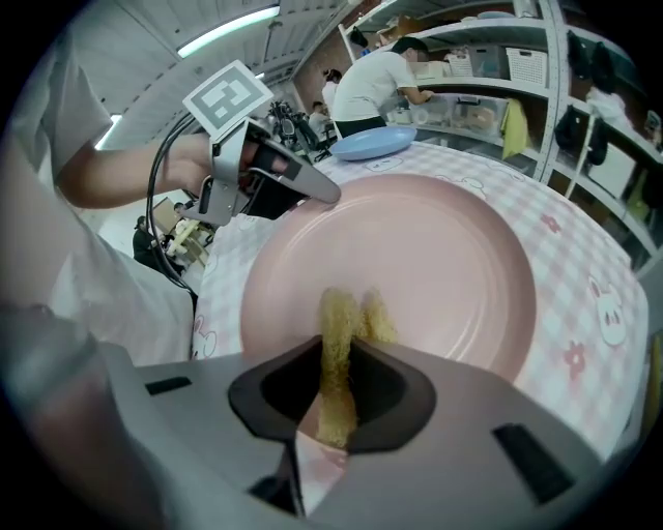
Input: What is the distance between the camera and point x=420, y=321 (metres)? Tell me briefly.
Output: In this image, the depth of point x=420, y=321 is roughly 0.106 metres.
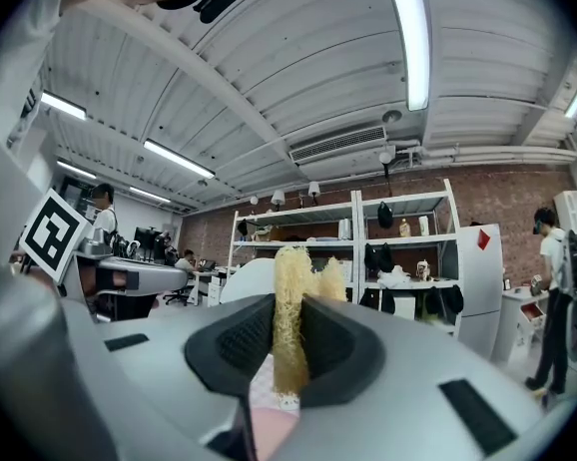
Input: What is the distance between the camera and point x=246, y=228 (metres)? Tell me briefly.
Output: In this image, the depth of point x=246, y=228 is roughly 2.308 metres.
